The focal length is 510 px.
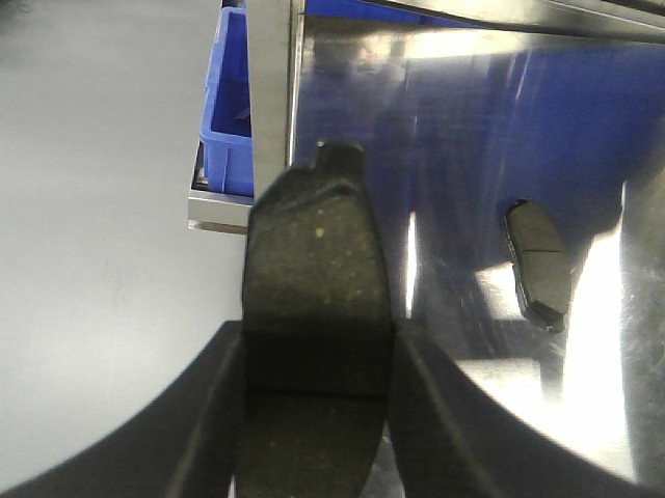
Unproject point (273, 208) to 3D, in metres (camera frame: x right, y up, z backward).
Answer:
(-0.011, 0.004, -0.114)

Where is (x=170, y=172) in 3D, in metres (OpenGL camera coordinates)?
(-0.400, 0.140, -1.369)

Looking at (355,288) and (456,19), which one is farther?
(456,19)

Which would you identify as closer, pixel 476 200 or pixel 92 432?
pixel 476 200

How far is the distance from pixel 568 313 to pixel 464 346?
0.09 metres

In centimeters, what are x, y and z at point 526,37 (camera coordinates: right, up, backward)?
(22.7, 20.8, -57.6)

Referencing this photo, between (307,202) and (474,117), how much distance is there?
1.353 ft

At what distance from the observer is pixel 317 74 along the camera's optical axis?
1.645 feet

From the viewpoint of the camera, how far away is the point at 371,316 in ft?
0.36

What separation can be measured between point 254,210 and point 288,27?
476mm

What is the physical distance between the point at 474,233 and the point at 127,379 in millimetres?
937

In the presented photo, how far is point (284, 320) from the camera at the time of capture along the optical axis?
111 mm

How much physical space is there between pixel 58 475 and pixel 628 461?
1.207ft

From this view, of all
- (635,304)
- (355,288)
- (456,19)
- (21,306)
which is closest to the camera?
(355,288)

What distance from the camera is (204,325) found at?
1.17 metres

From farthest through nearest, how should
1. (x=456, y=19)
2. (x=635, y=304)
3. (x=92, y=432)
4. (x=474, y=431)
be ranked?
(x=92, y=432), (x=456, y=19), (x=635, y=304), (x=474, y=431)

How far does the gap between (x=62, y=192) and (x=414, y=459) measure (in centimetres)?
141.0

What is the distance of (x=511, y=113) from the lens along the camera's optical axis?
495 mm

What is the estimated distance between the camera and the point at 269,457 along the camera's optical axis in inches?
4.77

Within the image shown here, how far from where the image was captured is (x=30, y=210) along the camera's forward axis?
1.30m

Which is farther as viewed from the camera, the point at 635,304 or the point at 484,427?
the point at 635,304

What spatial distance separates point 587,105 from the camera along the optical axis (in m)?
0.52

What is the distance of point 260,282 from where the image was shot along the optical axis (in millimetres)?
111
